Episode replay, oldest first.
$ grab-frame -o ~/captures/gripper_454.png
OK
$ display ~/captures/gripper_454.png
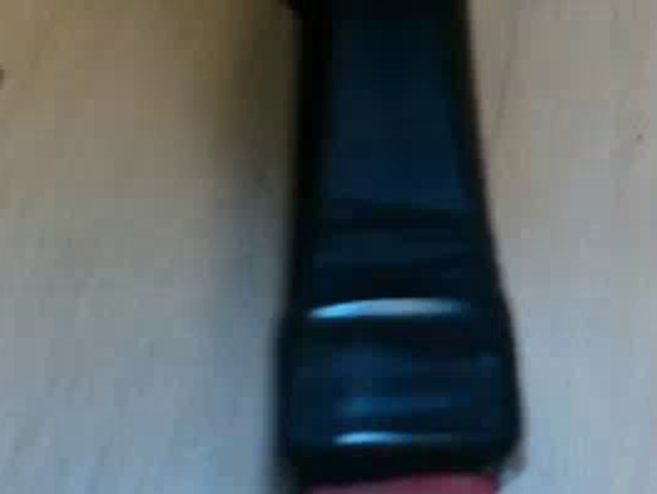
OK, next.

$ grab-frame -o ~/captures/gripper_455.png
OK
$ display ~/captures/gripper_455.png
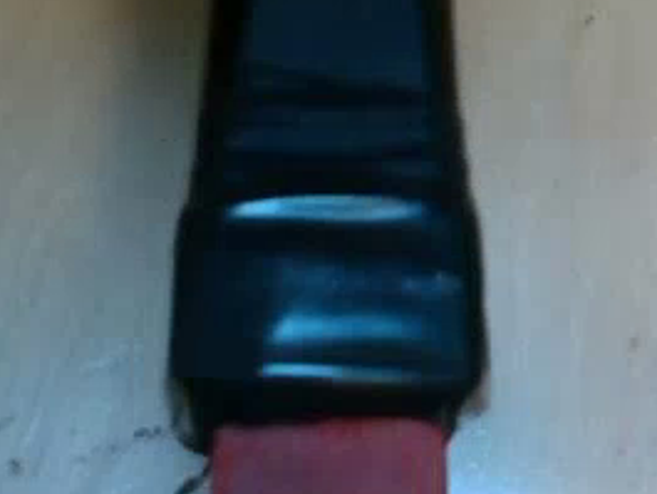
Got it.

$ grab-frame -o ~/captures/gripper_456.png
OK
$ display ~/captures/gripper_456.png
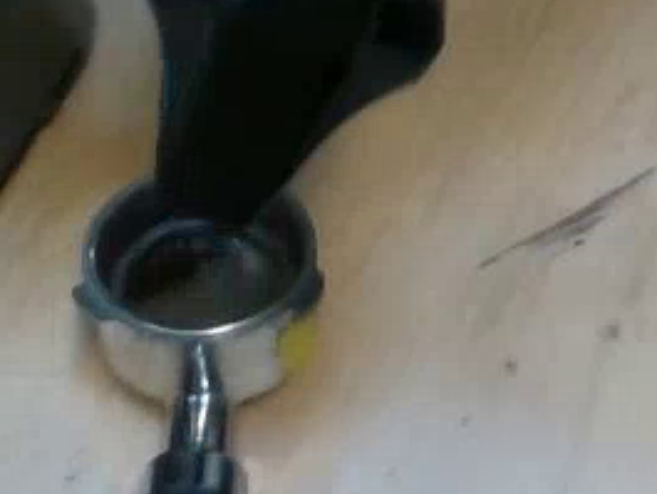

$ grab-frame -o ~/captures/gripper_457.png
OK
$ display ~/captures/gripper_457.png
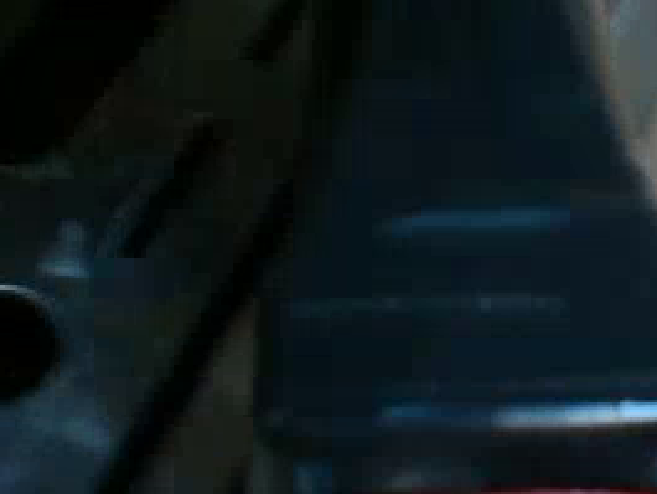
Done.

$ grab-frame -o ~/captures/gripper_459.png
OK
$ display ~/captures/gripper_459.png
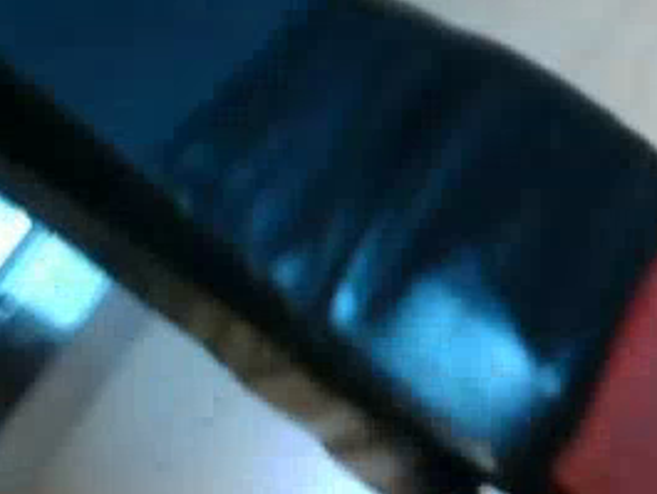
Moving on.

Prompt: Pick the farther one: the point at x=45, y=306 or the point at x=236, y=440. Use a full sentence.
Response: Of the two, the point at x=45, y=306 and the point at x=236, y=440, the farther is the point at x=236, y=440.

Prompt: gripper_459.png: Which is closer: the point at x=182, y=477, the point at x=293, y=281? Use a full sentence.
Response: Between the point at x=182, y=477 and the point at x=293, y=281, the one that comes first in depth is the point at x=293, y=281.

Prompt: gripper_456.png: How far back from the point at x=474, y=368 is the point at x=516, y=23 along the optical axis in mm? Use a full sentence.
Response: The camera's distance to the point at x=516, y=23 is greater than its distance to the point at x=474, y=368 by 75 millimetres.

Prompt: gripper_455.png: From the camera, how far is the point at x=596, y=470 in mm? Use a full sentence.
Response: Relative to the camera, the point at x=596, y=470 sits at a depth of 249 millimetres.

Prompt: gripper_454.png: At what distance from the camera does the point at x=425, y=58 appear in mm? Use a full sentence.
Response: The depth of the point at x=425, y=58 is 172 millimetres.

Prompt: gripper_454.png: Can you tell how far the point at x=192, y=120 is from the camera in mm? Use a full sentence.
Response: By my estimate, the point at x=192, y=120 is 313 millimetres from the camera.

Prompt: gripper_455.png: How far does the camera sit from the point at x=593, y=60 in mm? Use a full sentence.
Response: The estimated depth of the point at x=593, y=60 from the camera is 275 millimetres.

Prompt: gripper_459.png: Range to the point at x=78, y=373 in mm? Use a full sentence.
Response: The camera sees the point at x=78, y=373 at a depth of 249 millimetres.

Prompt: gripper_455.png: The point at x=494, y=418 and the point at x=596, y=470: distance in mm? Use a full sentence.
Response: The distance separating the point at x=494, y=418 and the point at x=596, y=470 is roughly 19 millimetres.

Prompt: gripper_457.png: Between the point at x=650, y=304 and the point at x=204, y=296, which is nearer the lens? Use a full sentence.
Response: Of the point at x=204, y=296 and the point at x=650, y=304, the camera is closer to the point at x=650, y=304.

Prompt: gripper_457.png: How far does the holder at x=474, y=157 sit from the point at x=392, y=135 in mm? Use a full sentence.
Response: The estimated distance from the holder at x=474, y=157 to the point at x=392, y=135 is 6 millimetres.

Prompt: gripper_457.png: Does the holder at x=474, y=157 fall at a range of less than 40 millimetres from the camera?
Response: no

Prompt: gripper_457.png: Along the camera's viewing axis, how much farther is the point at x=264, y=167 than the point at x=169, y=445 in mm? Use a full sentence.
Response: Subtracting the depth of the point at x=169, y=445 from that of the point at x=264, y=167 gives 30 millimetres.

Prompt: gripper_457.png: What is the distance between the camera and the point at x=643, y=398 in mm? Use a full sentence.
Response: The estimated depth of the point at x=643, y=398 from the camera is 81 millimetres.

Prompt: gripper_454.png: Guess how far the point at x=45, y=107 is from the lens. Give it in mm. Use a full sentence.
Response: Relative to the camera, the point at x=45, y=107 sits at a depth of 317 millimetres.

